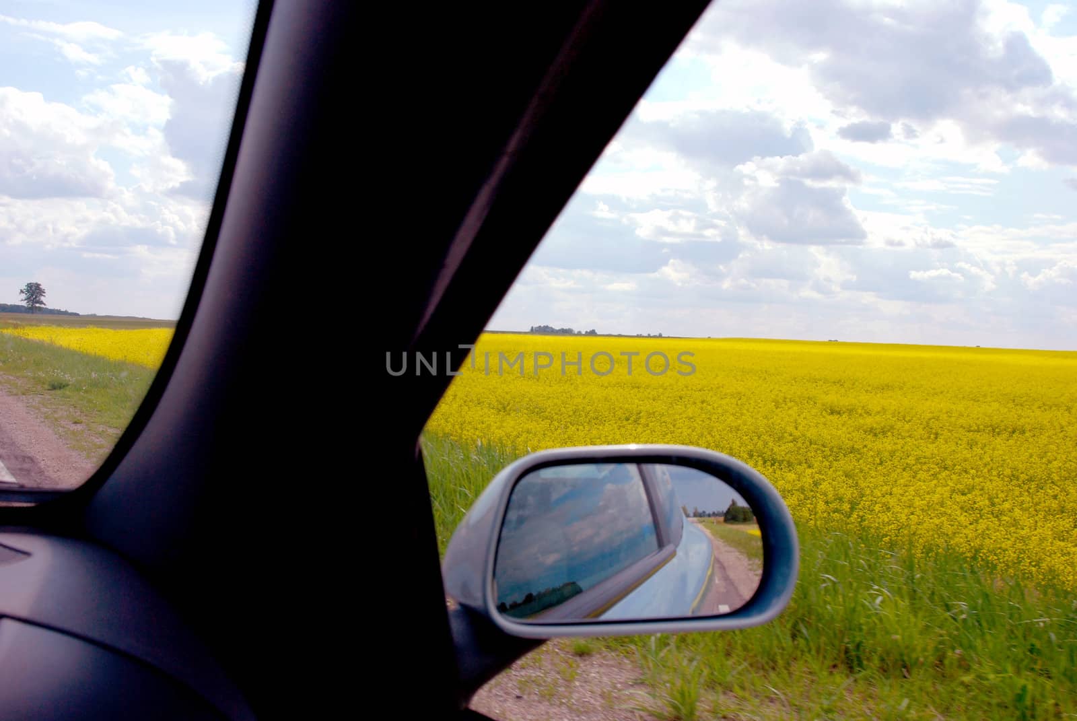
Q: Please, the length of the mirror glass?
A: 17.0 cm
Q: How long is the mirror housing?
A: 21.3 cm
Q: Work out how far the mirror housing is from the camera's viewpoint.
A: 68.3 cm
